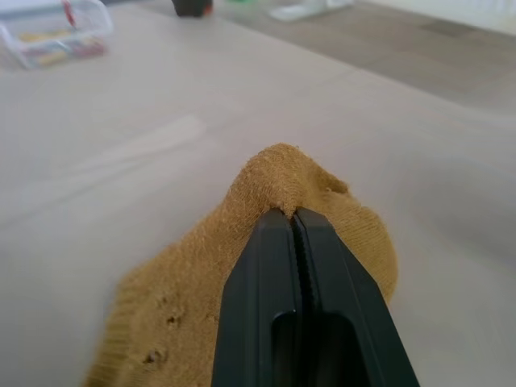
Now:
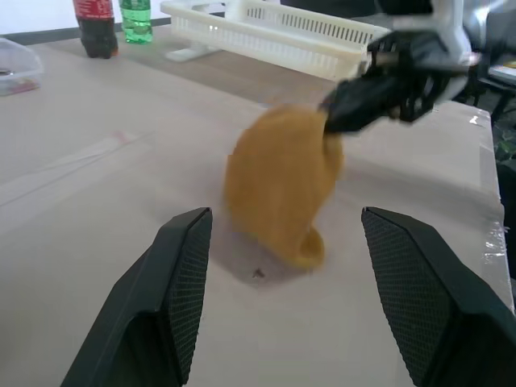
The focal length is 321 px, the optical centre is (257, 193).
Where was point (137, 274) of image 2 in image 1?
on the gripper
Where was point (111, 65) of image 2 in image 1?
[202, 26]
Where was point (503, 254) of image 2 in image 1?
out of view
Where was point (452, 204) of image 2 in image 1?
out of view
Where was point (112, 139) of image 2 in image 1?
[171, 132]
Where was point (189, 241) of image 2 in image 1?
on the gripper
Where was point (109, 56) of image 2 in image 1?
[200, 14]
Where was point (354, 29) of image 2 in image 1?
out of view
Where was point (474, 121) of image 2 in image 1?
out of view
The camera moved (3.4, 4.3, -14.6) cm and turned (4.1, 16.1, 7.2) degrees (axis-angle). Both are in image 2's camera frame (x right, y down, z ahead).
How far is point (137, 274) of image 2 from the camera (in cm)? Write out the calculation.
Match in image 1: it moves with the camera, so can't triangulate
Depth ~ 6.7 cm
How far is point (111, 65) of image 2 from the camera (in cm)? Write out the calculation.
Match in image 1: (202, 26)
Lens distortion: small
With the camera's turn undone = (202, 26) rotated by (-4.1, -16.1, -7.2) degrees = (84, 53)
Disparity in x = 84 - 111 = -27 px
Pixels from centre = 84 - 257 = -173 px
Depth = (focal length * move right - pixels from centre * move ahead) / disparity = (321 * 3.4 - (-173) * (-14.6)) / (-27) = (1091.4 - 2525.8) / (-27) = -1434.4 / (-27) = 53.1 cm
